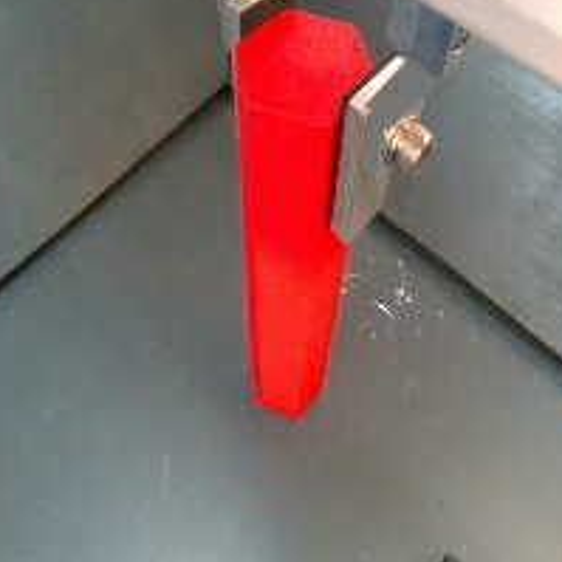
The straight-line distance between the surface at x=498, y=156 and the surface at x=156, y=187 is 21.8 centimetres.
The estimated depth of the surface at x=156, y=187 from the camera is 30.2 centimetres.
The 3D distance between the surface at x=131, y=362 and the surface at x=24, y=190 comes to 10.5 centimetres.
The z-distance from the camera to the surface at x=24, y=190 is 26.1 centimetres.
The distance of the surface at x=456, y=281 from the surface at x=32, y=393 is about 25.1 centimetres.
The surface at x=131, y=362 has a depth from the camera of 24.7 centimetres.
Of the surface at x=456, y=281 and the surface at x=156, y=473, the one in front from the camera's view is the surface at x=156, y=473.
